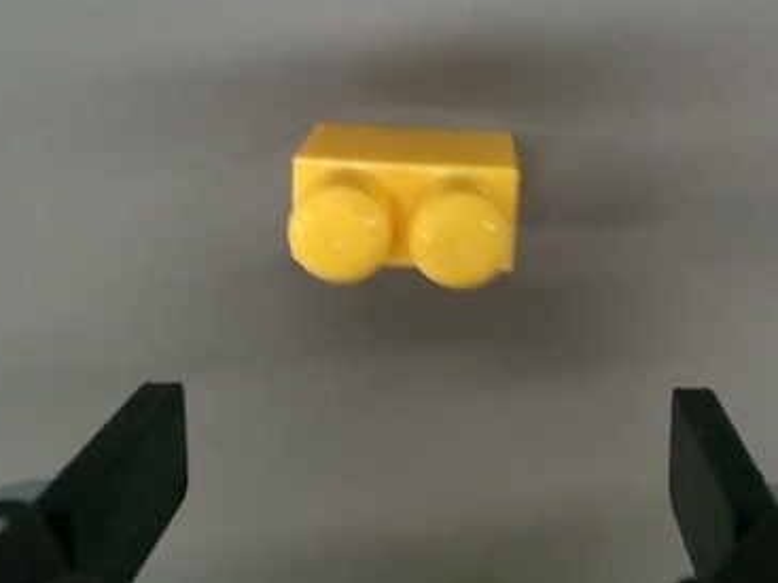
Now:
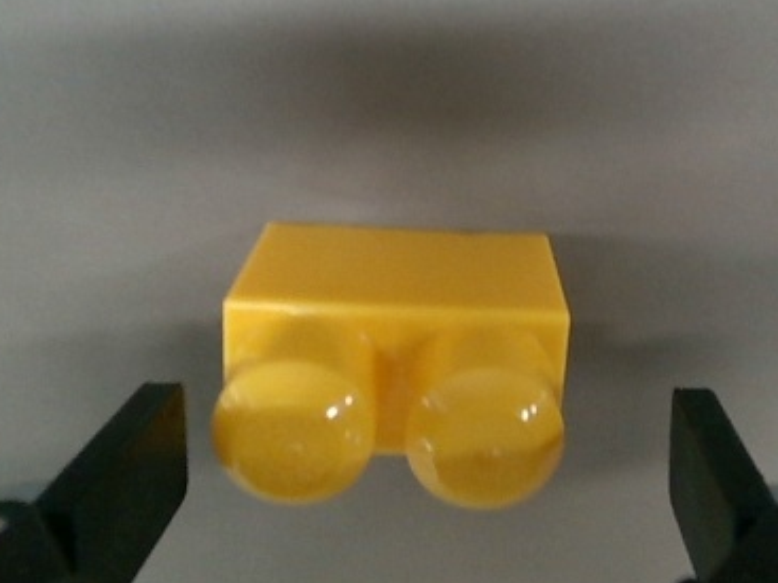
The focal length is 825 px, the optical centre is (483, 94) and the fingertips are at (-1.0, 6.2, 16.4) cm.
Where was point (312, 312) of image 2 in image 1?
[349, 166]
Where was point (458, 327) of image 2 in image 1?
[444, 176]
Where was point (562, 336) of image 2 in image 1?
[513, 184]
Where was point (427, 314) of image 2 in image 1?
[422, 169]
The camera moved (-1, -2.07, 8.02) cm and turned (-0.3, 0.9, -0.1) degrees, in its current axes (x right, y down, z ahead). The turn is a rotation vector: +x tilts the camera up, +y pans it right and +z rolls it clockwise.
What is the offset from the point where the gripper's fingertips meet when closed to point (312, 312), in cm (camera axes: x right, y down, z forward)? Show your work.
Match in image 1: (349, 166)
Lens distortion: small
With the camera's turn undone = (349, 166) rotated by (0.3, -0.9, 0.1) degrees = (336, 162)
Disparity in y = 162 - 312 = -150 px
Pixels from centre = 162 - 94 = 68 px
Depth = (focal length · move down - pixels from centre · move ahead) / disparity = (825 · (-2.07) - 68 · 8.02) / (-150) = (-1707.75 - 545.36) / (-150) = -2253.11 / (-150) = 15.0 cm
Right of the camera = (x - centre x) · depth / focal length = (312 - 483) · 15.0 / 825 = -3.1 cm
Down from the camera = (y - centre y) · depth / focal length = (312 - 94) · 15.0 / 825 = 4.0 cm
From the fingertips = (right, down, depth) - fingertips = (-3.1, 4.0, 15.0) - (-1.0, 6.2, 16.4) = (-2.1, -2.2, -1.4) cm
Between the fingers? no
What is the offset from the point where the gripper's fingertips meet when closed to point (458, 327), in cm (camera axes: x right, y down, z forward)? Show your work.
Match in image 1: (444, 176)
Lens distortion: small
With the camera's turn undone = (444, 176) rotated by (0.3, -0.9, 0.1) degrees = (431, 172)
Disparity in y = 172 - 327 = -155 px
Pixels from centre = 172 - 94 = 78 px
Depth = (focal length · move down - pixels from centre · move ahead) / disparity = (825 · (-2.07) - 78 · 8.02) / (-155) = (-1707.75 - 625.56) / (-155) = -2333.31 / (-155) = 15.1 cm
Right of the camera = (x - centre x) · depth / focal length = (458 - 483) · 15.1 / 825 = -0.5 cm
Down from the camera = (y - centre y) · depth / focal length = (327 - 94) · 15.1 / 825 = 4.3 cm
From the fingertips = (right, down, depth) - fingertips = (-0.5, 4.3, 15.1) - (-1.0, 6.2, 16.4) = (0.5, -1.9, -1.3) cm
Between the fingers? no
